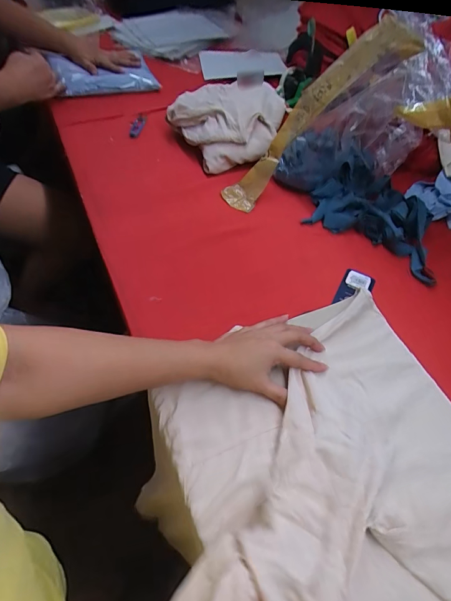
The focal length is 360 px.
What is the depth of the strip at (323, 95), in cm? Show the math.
Edges: (223, 200), (408, 27)
True span ~ 42.8 cm
Apparent span = sqrt((408 - 223)**2 + (200 - 27)**2) = 253 px
Distance = focal length * true span / apparent span = 360 * 42.8 / 253 = 60.9 cm
